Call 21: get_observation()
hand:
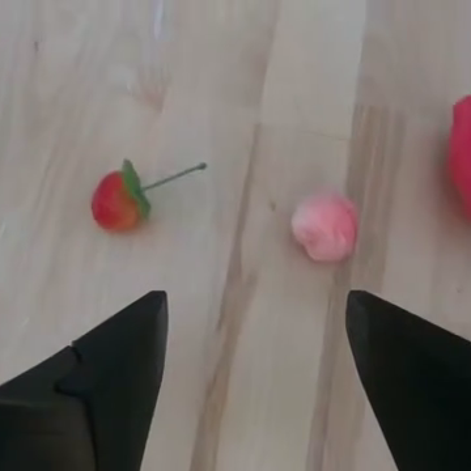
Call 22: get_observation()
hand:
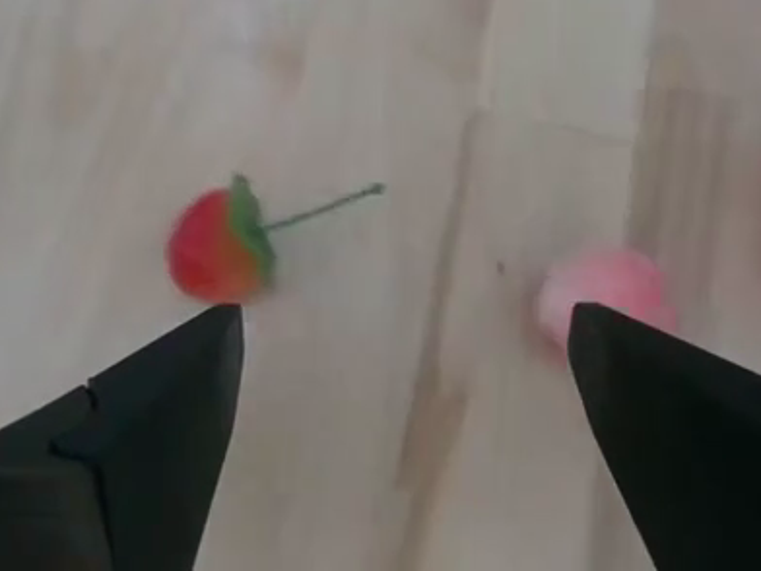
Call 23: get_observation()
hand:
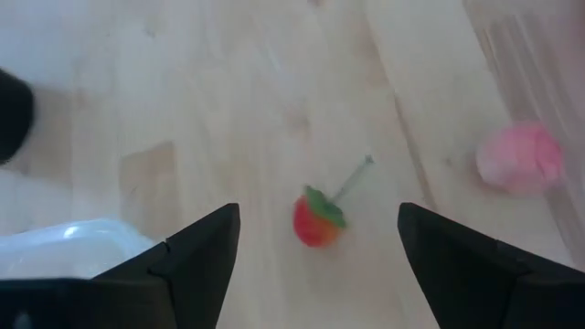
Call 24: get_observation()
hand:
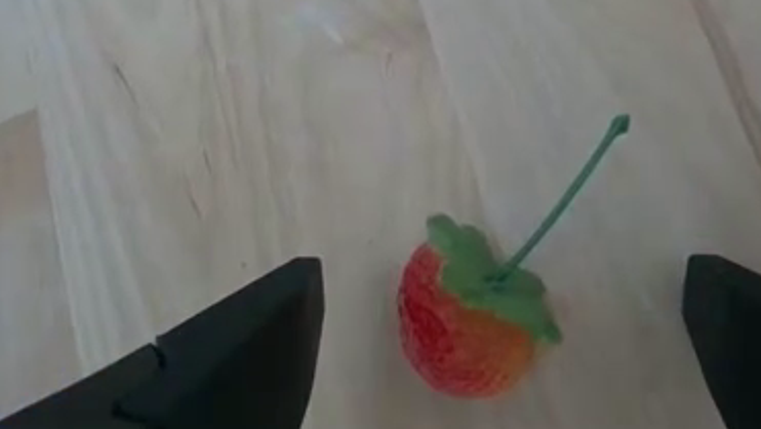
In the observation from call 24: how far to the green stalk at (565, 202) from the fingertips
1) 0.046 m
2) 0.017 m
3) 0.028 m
2) 0.017 m
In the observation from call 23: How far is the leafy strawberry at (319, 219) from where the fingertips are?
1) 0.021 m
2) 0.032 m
2) 0.032 m
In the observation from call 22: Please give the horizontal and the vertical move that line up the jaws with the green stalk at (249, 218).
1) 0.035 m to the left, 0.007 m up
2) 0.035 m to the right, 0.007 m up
1) 0.035 m to the left, 0.007 m up
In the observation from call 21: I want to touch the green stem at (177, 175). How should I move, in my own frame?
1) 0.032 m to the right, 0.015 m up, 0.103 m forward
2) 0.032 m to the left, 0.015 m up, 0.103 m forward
2) 0.032 m to the left, 0.015 m up, 0.103 m forward
